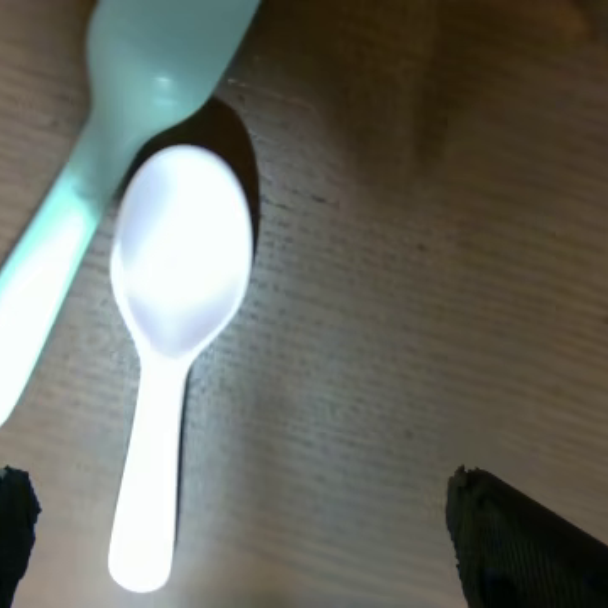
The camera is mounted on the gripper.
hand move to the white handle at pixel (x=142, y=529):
0.030 meters to the left, then 0.072 meters down, then 0.057 meters forward
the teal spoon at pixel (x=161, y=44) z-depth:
0.101 meters
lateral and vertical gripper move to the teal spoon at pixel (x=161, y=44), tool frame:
0.013 meters to the left, then 0.071 meters up
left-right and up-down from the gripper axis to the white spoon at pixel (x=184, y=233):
0.011 meters to the left, then 0.033 meters up
